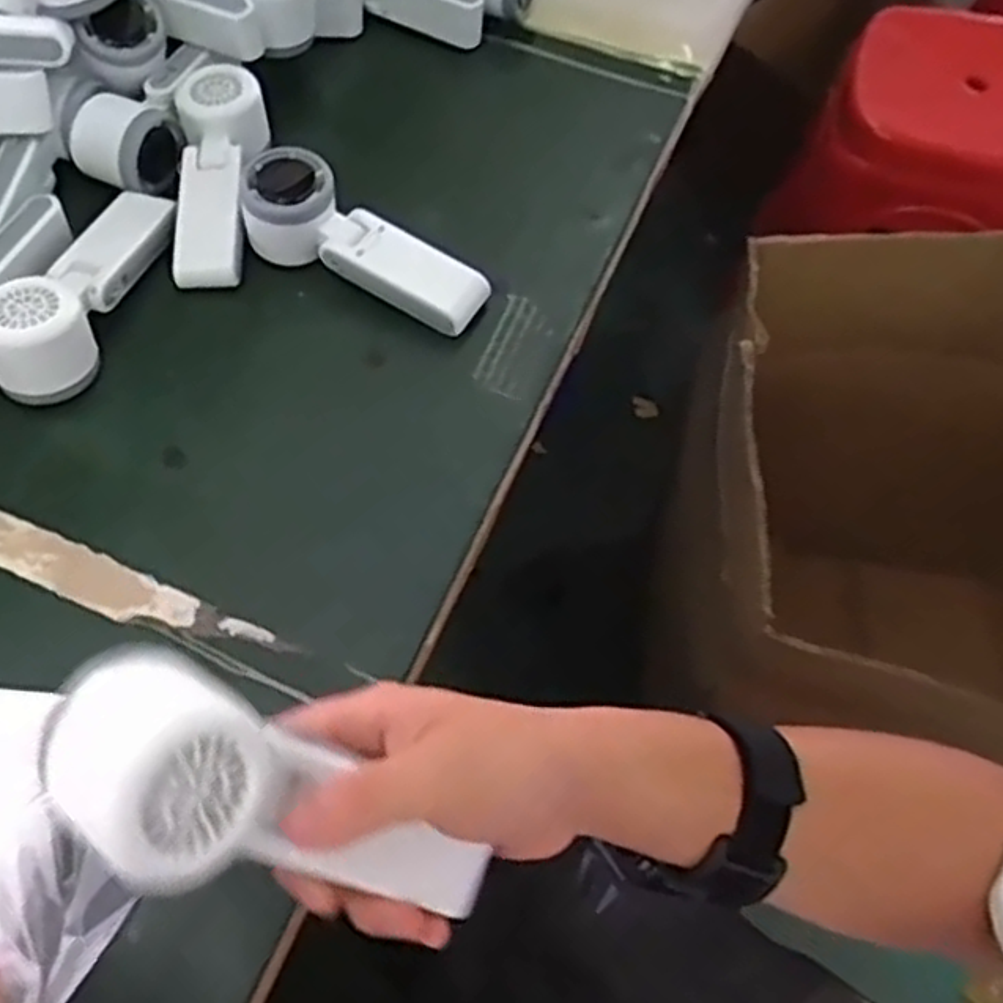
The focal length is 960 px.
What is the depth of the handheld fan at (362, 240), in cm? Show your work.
Endpoints: (245, 175), (463, 333)
True span ≈ 16.9 cm
Span in the image = √((463 - 245)² + (333 - 175)²) = 269 px
Distance = focal length × true span / span in the image = 960 × 16.9 / 269 = 60.3 cm
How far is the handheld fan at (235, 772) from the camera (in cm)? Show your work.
Endpoints: (74, 678), (464, 919)
True span ≈ 15.7 cm
Span in the image = √((464 - 74)² + (919 - 678)²) = 458 px
Distance = focal length × true span / span in the image = 960 × 15.7 / 458 = 32.9 cm
